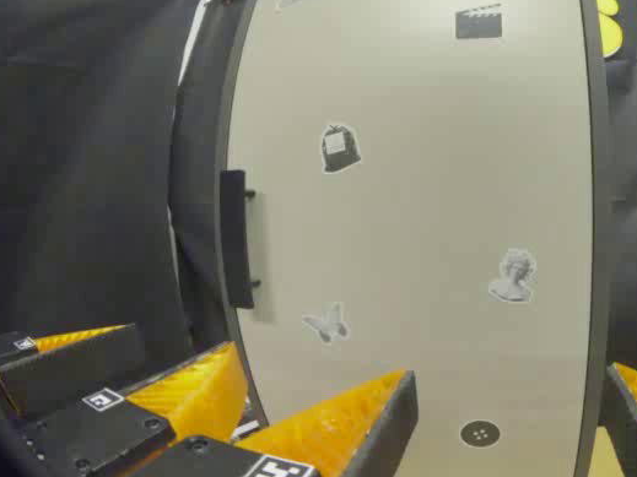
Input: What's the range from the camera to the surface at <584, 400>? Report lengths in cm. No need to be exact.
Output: 28 cm
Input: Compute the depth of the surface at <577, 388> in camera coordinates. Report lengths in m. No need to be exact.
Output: 0.28 m
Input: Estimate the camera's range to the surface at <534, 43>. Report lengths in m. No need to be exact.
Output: 0.26 m
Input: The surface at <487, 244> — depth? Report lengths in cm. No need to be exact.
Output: 30 cm
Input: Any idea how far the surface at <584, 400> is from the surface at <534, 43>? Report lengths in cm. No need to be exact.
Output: 38 cm
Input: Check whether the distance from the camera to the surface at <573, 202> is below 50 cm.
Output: yep
